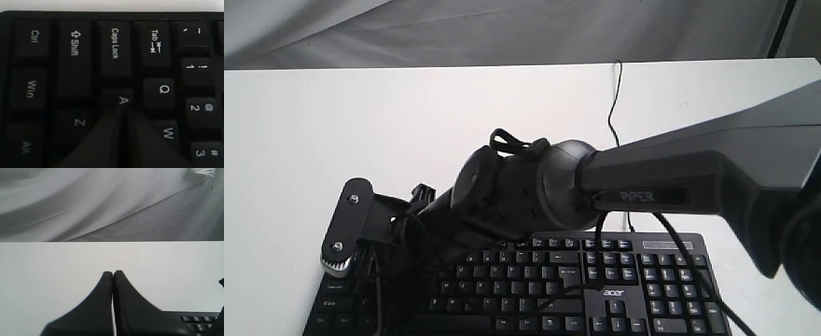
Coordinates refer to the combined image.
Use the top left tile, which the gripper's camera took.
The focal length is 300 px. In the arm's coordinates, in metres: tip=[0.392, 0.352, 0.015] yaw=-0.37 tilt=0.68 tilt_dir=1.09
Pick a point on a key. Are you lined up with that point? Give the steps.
Key: pixel (121, 98)
Going straight down, the gripper lands at: (116, 145)
Offset right in the picture ≈ 0.000 m
Offset up in the picture ≈ 0.019 m
Picture right, in the arm's axes = (cos(yaw), sin(yaw)) = (cos(-0.37), sin(-0.37)) = (0.932, -0.362)
Picture up, in the arm's axes = (-sin(yaw), cos(yaw)) = (0.362, 0.932)
Move = offset right · picture right + offset up · picture up = 0.000 · (0.932, -0.362) + 0.019 · (0.362, 0.932) = (0.007, 0.018) m
Goal = tip + move = (0.392, 0.352) + (0.007, 0.018) = (0.399, 0.370) m
Distance to move = √(0.007² + 0.018²) = 0.019 m
Lined up (within 0.02 m)? 0.019 < 0.02, so yes
